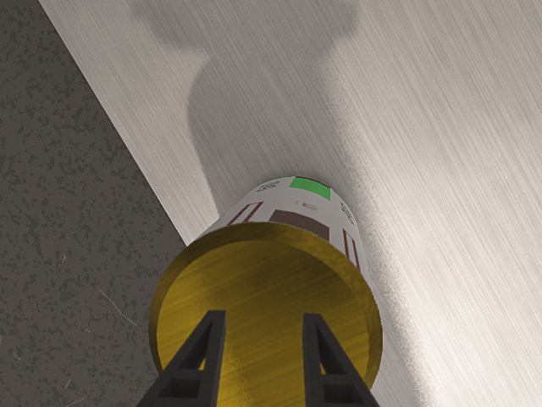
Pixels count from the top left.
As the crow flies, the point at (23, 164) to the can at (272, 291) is 196 millimeters.
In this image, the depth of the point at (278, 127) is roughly 243 millimeters.
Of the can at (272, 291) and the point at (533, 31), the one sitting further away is the point at (533, 31).
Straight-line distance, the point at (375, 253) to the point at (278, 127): 80 millimeters.
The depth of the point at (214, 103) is 245 millimeters.
